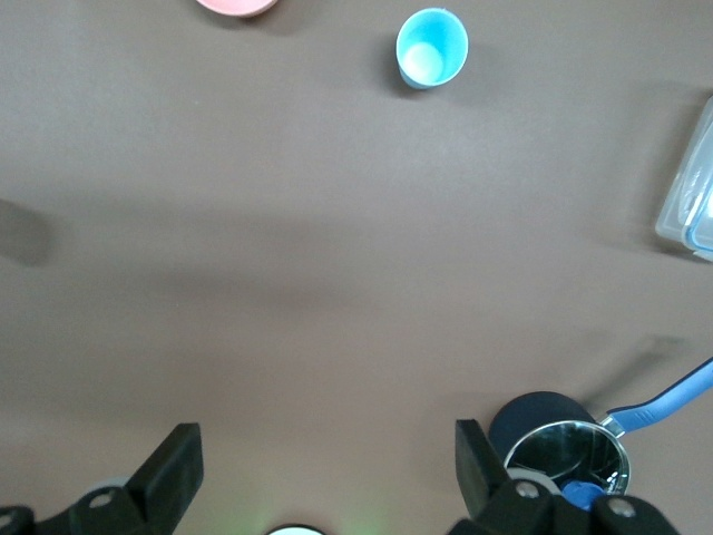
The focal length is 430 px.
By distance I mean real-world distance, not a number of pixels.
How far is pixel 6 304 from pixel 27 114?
27.3cm

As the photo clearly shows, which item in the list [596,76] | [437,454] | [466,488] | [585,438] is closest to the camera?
[466,488]

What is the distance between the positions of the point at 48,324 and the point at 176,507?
0.64 meters

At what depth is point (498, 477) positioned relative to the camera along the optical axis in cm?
11.3

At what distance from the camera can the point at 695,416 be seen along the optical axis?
0.64 meters

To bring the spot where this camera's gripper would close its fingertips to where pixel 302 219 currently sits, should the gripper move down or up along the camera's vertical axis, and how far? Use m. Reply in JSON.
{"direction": "up", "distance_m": 0.128}

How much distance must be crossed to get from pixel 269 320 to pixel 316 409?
156mm

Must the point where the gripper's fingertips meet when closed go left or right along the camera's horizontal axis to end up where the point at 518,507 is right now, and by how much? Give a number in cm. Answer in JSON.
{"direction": "right", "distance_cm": 4.7}

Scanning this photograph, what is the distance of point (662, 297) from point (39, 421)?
0.95 metres

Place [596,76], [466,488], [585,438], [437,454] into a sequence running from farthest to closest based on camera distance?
[437,454], [585,438], [596,76], [466,488]

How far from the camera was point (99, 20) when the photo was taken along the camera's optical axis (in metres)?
0.53

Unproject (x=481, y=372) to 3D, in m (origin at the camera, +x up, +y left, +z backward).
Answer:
(-0.152, -0.180, -0.632)

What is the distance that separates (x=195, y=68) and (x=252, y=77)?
73 mm

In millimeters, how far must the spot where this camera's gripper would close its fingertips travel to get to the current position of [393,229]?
443

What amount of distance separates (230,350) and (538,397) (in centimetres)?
45.6

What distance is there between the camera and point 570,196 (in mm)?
573

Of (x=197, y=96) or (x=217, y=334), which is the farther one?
(x=217, y=334)

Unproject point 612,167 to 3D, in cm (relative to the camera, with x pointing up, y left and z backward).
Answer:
(13.4, -33.3, -56.4)

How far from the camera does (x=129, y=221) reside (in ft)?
1.93

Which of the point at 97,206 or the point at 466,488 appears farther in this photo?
the point at 97,206

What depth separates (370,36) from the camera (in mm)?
534

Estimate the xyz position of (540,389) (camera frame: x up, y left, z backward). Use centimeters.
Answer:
(-17.9, -26.9, -63.6)

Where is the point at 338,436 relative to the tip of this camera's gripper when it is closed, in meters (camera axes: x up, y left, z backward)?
(-0.197, 0.022, -0.496)

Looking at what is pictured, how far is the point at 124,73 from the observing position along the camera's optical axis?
0.55 m

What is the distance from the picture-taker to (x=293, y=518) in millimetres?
696

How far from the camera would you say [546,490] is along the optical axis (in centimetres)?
10.4

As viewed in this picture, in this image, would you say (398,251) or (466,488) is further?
(398,251)
